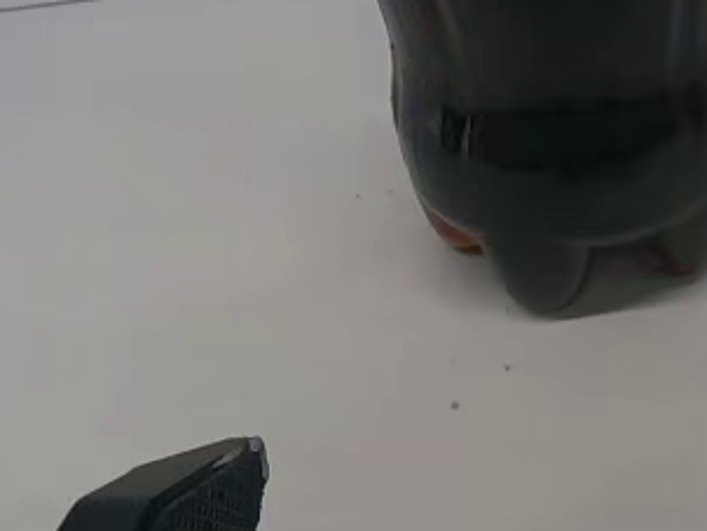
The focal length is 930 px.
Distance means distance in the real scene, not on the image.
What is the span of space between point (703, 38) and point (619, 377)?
0.05 metres

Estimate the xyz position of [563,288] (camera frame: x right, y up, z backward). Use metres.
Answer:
(0.034, -0.004, -0.150)

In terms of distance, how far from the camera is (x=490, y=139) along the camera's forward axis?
0.14 m

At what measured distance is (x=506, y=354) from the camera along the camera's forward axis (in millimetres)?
148

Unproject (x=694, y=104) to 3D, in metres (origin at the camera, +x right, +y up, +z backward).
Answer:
(0.049, 0.024, -0.131)

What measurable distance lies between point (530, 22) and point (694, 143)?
0.109 ft

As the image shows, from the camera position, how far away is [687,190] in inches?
5.41

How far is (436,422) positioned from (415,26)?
5.7cm

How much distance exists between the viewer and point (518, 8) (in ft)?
0.39

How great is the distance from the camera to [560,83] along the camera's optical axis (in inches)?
4.99

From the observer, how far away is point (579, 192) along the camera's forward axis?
13.6 cm

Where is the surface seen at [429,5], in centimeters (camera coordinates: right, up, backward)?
(1.0, 3.4, -12.7)

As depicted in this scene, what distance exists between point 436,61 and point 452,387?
0.161 ft

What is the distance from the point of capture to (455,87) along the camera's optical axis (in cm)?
13.5

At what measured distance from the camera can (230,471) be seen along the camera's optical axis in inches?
3.63

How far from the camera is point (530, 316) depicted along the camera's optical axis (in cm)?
15.5
